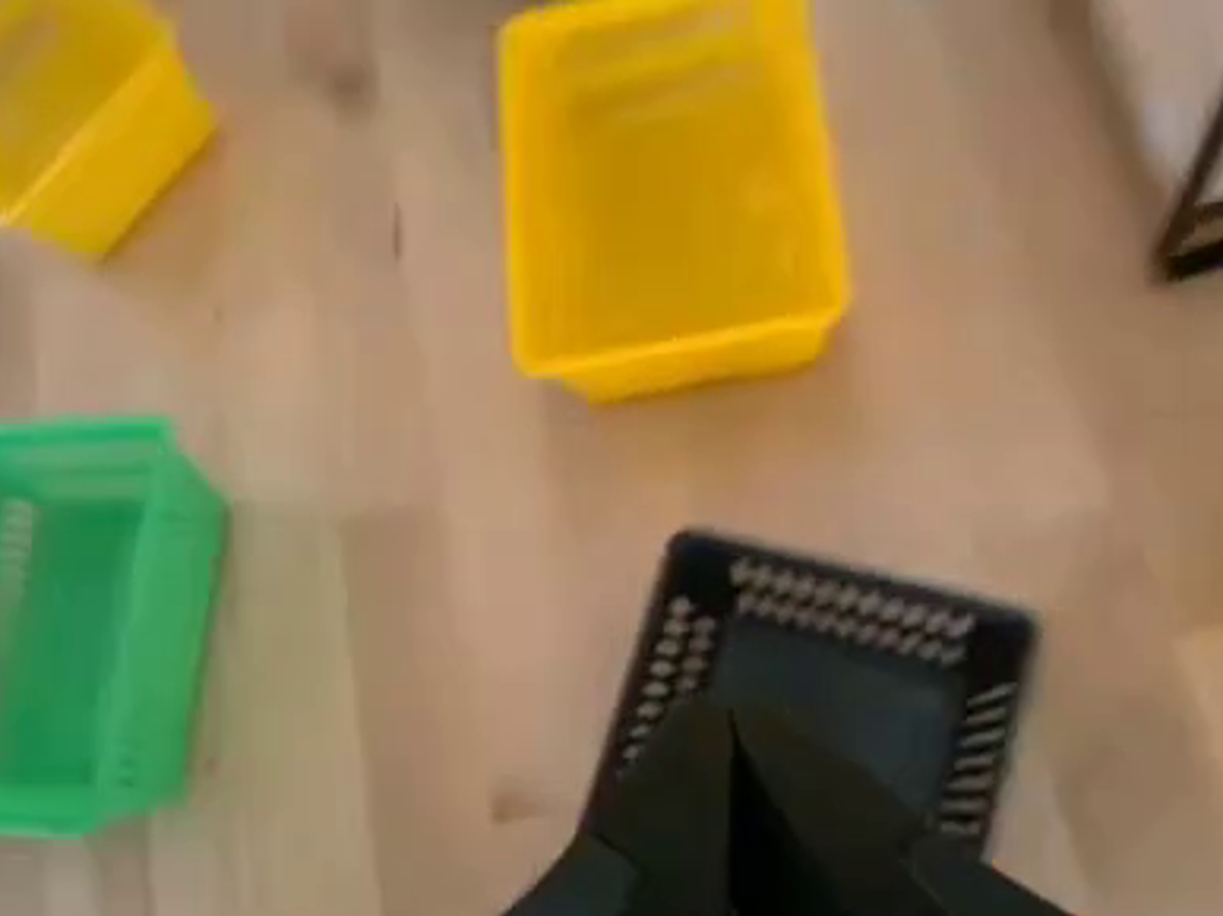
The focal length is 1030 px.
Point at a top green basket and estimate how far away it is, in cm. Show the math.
Pixel: (23, 721)
Edge pixels: (6, 830), (72, 422)
Size in pixels = √((72 − 6)² + (830 − 422)²) = 413 px
Actual size ≈ 15.5 cm
Depth = focal length × actual size / size in pixels = 1030 × 15.5 / 413 = 38.7 cm
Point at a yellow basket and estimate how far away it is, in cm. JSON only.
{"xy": [677, 257], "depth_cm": 41.1}
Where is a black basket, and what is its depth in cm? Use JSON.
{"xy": [880, 658], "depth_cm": 34.7}
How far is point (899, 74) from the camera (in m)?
0.408
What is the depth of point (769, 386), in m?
0.387
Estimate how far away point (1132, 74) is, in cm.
36.0
